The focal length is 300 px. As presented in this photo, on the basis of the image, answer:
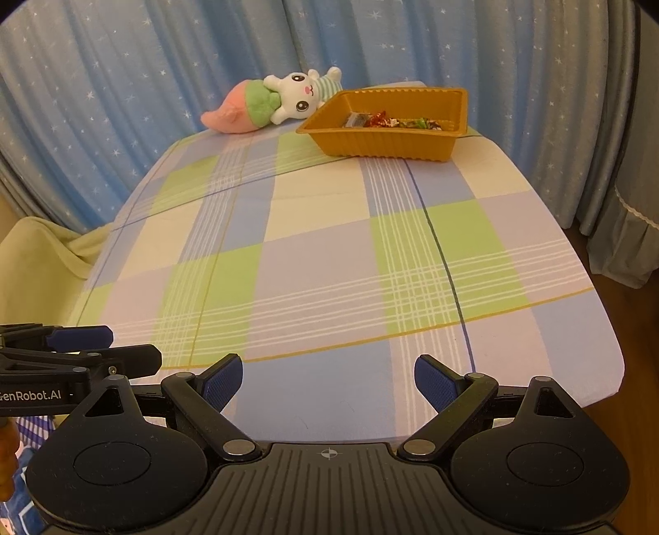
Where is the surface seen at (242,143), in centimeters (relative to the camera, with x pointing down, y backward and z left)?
(-34.0, -66.3, 20.6)

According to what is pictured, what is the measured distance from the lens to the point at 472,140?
1.524 ft

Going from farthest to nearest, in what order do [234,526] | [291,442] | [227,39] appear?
[227,39]
[291,442]
[234,526]

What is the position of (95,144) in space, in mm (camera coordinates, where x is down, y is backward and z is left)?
(-543, -839, 894)

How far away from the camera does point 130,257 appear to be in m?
0.492

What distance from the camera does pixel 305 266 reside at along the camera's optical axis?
0.369m

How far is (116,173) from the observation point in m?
0.957

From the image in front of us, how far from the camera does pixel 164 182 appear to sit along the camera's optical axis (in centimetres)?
64.9

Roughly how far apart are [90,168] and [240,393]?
4.110ft

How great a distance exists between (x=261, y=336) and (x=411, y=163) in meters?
0.347

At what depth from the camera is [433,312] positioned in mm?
289

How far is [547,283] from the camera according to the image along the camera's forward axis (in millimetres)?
269

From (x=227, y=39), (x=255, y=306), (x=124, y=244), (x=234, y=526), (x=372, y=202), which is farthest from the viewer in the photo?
(x=227, y=39)

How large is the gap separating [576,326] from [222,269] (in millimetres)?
430

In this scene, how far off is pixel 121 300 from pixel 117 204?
0.969m

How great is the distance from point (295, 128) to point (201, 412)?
69.6 centimetres

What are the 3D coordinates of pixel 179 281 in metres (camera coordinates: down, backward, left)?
(-0.006, -0.412, 0.216)

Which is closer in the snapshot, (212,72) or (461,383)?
(461,383)

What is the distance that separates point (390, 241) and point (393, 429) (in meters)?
0.214

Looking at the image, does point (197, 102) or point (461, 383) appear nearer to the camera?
point (461, 383)

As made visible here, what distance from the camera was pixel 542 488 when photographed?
0.037 meters

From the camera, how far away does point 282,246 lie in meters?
0.400

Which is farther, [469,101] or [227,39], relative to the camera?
[469,101]
